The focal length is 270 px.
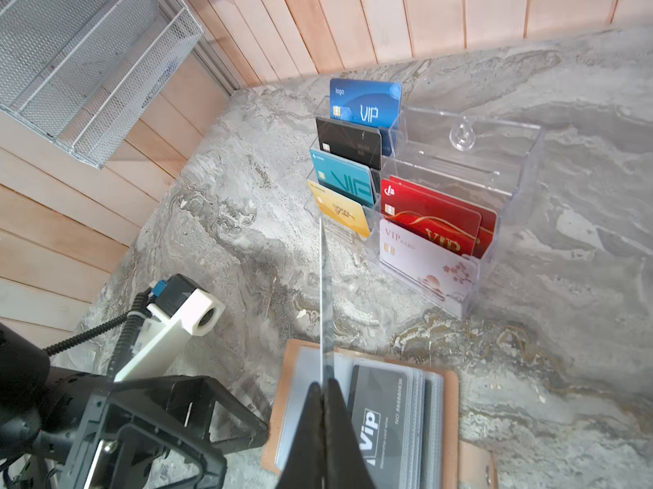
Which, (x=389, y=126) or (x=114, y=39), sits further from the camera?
(x=114, y=39)

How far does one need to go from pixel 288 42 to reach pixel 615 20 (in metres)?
0.47

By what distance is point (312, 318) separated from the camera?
29.4cm

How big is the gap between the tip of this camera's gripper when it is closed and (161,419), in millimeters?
133

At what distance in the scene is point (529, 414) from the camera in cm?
18.7

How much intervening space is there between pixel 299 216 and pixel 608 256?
0.30m

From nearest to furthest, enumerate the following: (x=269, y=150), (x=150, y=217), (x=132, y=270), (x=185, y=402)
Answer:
(x=185, y=402) < (x=269, y=150) < (x=132, y=270) < (x=150, y=217)

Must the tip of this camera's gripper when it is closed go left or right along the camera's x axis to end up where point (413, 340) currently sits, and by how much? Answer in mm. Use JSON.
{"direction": "right", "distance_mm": 77}

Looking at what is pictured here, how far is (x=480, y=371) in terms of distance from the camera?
0.683ft

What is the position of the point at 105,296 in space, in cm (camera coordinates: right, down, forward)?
(-43.4, 9.6, 53.2)

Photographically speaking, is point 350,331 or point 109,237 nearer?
point 350,331

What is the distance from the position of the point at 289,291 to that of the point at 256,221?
0.450 ft

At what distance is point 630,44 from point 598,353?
0.907 ft

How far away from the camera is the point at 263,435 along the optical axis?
25.1cm

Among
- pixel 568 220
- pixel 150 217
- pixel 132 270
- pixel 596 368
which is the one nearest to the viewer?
pixel 596 368

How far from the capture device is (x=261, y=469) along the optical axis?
25.2 cm

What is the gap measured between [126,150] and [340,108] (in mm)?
557

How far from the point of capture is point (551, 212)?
0.759 ft

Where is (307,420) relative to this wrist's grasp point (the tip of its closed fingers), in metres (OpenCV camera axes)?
(-0.002, -0.004, -0.020)

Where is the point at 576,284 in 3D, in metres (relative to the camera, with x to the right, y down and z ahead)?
(0.183, 0.027, 0.204)

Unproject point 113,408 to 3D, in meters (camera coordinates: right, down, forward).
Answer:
(-0.126, 0.091, 0.161)

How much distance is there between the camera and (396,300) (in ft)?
0.85

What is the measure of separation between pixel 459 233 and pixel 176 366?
1.214 ft

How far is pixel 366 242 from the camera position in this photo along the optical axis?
11.69 inches

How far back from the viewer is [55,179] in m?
0.52

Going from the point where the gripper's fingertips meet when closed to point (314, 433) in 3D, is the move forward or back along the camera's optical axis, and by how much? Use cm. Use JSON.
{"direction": "back", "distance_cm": 2.5}

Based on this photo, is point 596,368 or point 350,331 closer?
point 596,368
